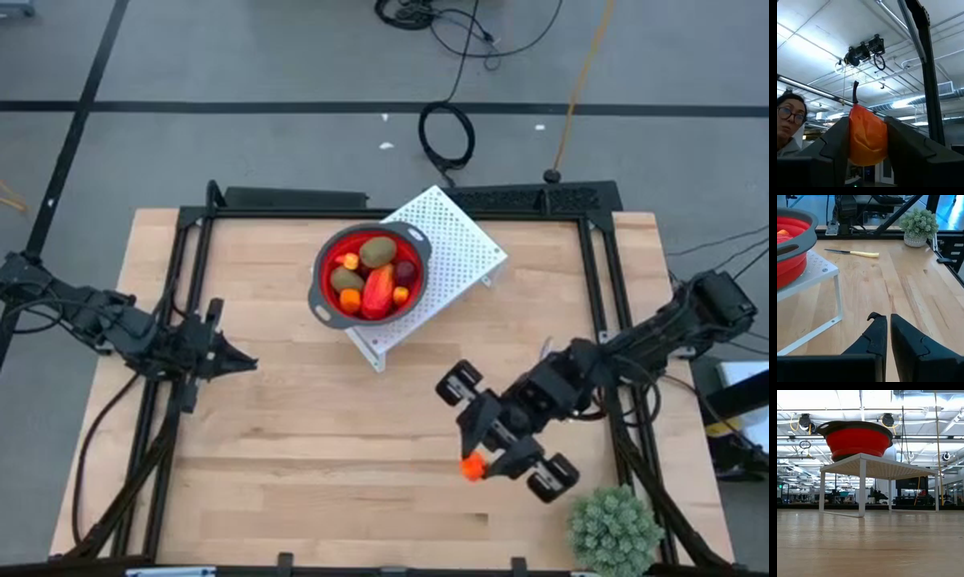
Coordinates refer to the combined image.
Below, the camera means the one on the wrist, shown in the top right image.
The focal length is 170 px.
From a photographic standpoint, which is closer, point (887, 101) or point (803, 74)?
point (803, 74)

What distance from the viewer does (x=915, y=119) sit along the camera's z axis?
447.2cm

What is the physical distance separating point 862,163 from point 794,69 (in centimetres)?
311.4

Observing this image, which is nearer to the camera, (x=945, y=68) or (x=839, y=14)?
(x=839, y=14)

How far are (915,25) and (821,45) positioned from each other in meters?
2.024

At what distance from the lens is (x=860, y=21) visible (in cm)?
203.1

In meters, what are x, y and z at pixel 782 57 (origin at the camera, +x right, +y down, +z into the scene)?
(-1.420, -0.579, 2.555)

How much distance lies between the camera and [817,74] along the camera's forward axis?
3000 mm

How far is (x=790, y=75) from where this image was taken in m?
2.996

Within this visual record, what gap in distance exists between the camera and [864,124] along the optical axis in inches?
3.95

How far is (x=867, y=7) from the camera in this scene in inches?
74.13

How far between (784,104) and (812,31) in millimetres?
1833

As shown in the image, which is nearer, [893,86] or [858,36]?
[858,36]

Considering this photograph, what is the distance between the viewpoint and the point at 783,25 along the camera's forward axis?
2028mm

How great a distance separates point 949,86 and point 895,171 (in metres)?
3.443

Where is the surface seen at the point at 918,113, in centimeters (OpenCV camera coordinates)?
(115.8, 49.8, 433.3)

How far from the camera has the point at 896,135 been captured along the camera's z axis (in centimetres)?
8.5
